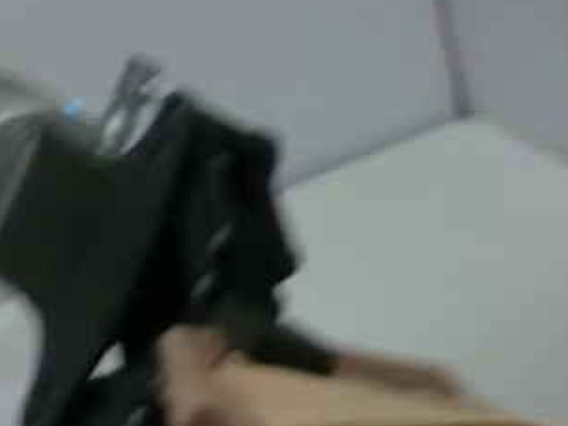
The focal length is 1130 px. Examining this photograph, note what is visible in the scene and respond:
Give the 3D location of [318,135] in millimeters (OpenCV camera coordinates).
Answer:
(29, -65, 948)

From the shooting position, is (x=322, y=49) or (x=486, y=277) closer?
(x=486, y=277)

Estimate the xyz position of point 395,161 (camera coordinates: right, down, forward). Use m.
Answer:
(0.092, -0.043, 0.940)

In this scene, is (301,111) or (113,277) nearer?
(113,277)

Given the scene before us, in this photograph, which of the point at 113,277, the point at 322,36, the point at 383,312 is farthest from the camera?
the point at 322,36

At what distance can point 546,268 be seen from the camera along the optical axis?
0.746 m

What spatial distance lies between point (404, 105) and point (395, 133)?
0.025 metres

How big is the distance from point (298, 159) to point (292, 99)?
5.2 cm

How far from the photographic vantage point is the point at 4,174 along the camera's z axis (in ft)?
0.979

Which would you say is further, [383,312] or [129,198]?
[383,312]

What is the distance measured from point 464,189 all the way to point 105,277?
2.136ft

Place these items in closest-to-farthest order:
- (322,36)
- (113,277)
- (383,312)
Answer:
(113,277) → (383,312) → (322,36)

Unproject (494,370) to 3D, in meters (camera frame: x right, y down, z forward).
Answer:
(0.123, 0.093, 0.662)

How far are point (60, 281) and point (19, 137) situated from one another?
5.3 centimetres

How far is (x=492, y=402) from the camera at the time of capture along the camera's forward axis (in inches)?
25.06

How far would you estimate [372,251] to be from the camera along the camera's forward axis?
0.820m

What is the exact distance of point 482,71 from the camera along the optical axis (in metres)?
0.934

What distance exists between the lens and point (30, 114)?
307 mm

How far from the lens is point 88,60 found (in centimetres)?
85.5

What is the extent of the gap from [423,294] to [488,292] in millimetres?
44

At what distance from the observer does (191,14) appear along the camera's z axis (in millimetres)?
873

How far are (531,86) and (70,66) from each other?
35.1 centimetres

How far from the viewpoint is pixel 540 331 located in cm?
68.5
